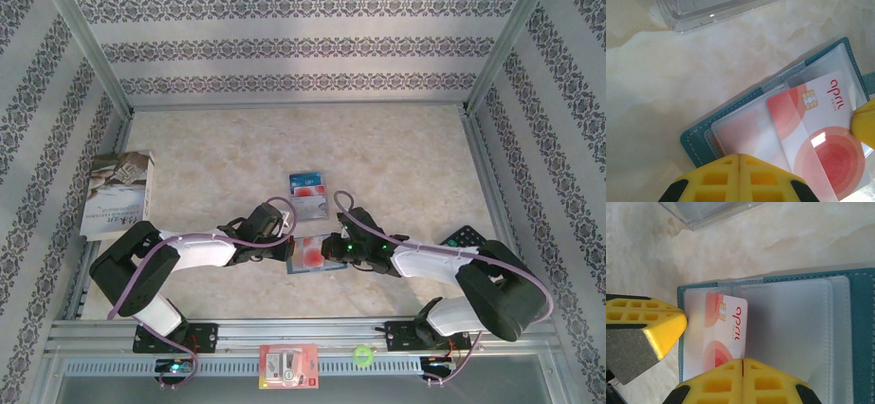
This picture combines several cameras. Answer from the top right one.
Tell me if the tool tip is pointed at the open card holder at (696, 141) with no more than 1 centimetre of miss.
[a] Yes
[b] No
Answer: [b]
